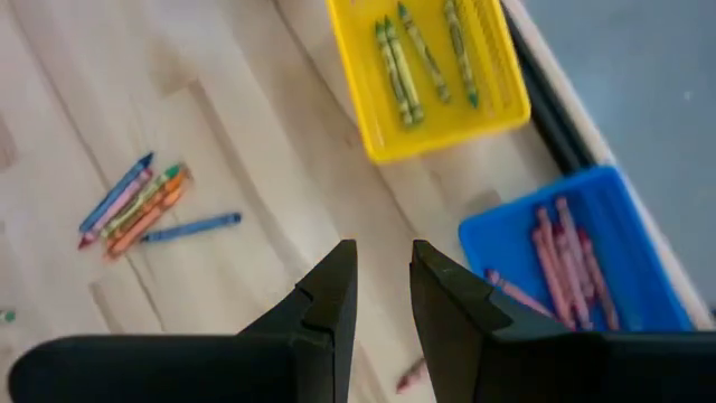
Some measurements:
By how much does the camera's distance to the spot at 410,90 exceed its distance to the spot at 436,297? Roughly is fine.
8 inches.

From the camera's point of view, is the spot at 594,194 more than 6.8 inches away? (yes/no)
Yes.

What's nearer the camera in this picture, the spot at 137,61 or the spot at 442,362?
The spot at 442,362.

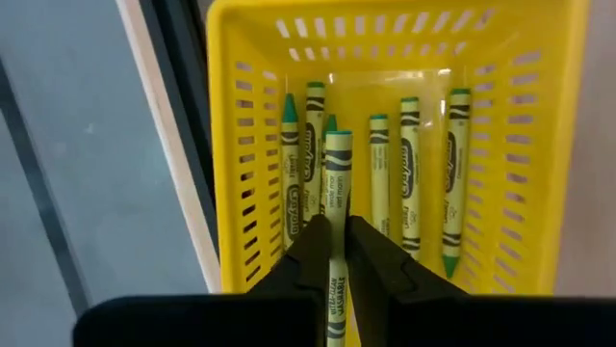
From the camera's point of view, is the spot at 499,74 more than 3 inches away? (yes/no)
Yes.

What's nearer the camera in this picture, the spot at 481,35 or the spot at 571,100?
The spot at 571,100.

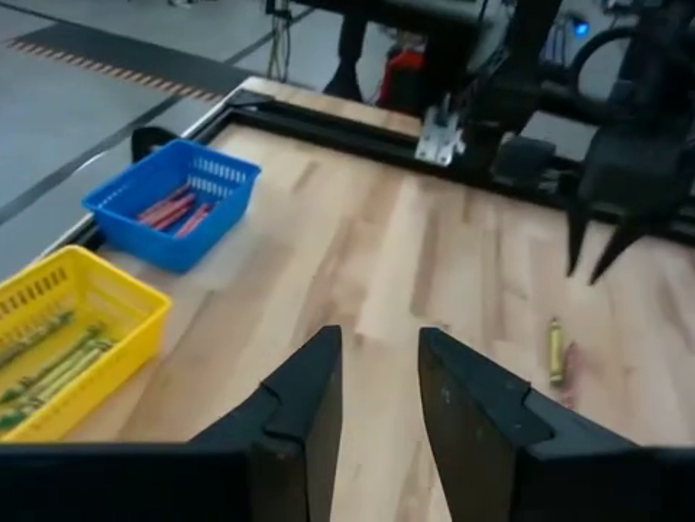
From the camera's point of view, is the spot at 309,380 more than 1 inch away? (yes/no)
Yes.

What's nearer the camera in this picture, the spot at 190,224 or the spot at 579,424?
The spot at 579,424.

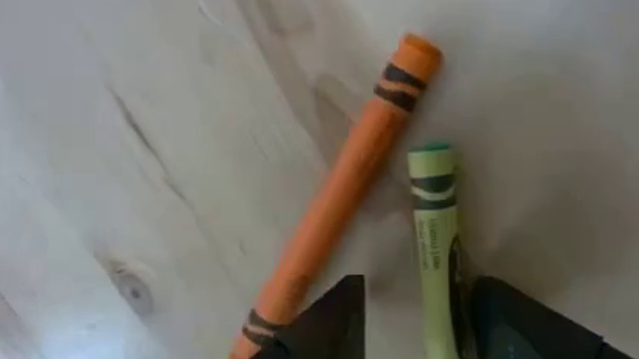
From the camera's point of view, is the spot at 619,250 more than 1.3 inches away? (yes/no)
Yes.

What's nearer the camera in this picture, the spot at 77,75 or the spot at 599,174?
The spot at 599,174.

